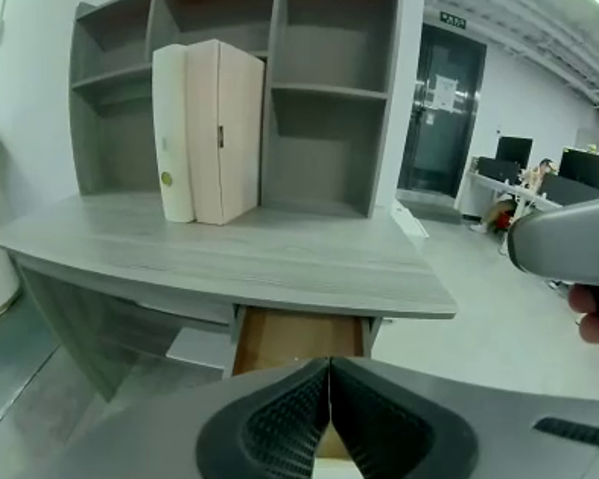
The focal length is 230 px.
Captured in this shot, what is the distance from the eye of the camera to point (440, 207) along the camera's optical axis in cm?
306.0

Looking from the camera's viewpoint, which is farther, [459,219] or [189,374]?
[459,219]

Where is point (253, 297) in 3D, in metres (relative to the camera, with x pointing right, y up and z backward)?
(-0.053, -0.065, -0.255)

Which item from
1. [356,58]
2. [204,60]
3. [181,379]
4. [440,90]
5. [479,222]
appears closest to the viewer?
[204,60]

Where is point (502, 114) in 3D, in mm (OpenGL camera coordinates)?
(2978, 1923, -2460)

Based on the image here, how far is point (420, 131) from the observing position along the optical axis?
9.350ft

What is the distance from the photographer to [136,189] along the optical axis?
0.65m

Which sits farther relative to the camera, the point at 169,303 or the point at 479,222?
the point at 479,222

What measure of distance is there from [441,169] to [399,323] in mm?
2900

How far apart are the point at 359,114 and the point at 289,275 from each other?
1.560 ft

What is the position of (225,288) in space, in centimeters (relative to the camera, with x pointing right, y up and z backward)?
(-8.8, -5.7, -26.6)

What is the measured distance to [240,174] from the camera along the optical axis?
0.45 m

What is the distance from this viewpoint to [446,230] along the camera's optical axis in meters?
2.61

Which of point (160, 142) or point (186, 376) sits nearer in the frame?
point (160, 142)

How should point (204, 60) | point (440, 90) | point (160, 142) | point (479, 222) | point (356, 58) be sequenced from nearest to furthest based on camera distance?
1. point (204, 60)
2. point (160, 142)
3. point (356, 58)
4. point (440, 90)
5. point (479, 222)

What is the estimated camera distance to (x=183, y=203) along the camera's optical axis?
0.42 metres

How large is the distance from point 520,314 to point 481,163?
2359 mm

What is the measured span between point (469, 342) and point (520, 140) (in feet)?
8.76

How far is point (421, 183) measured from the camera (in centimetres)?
315.5

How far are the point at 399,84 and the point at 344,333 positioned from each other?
606 mm

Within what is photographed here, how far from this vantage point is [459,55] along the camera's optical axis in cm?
228.0

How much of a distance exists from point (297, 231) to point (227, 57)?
330 mm

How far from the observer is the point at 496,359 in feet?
2.89
